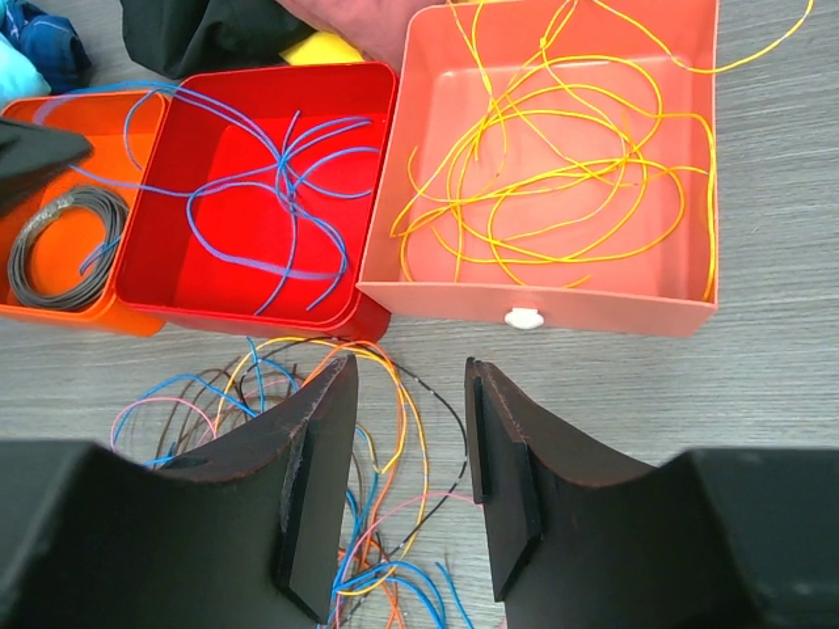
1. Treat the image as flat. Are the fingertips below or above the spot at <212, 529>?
above
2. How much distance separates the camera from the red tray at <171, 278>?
around 39.5 cm
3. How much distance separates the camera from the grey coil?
around 44.4 cm
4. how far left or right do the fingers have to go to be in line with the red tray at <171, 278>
19.2 cm left
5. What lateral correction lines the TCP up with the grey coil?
27.3 cm left
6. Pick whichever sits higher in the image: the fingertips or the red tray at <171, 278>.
the red tray at <171, 278>
